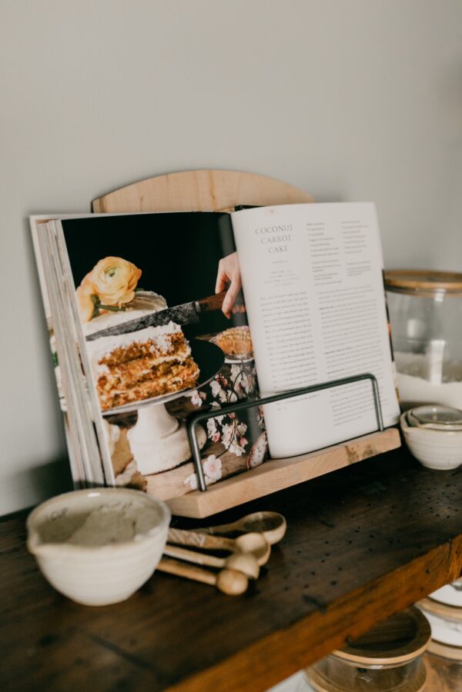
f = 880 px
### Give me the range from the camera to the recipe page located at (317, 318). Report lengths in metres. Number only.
0.952

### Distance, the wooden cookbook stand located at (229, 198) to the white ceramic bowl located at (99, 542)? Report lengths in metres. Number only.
0.438

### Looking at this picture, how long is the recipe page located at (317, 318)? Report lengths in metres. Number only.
0.258

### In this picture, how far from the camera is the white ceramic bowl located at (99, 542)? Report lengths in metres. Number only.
0.745

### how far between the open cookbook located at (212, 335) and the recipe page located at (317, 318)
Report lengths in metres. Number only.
0.123

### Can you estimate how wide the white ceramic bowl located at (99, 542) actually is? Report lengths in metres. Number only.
0.116

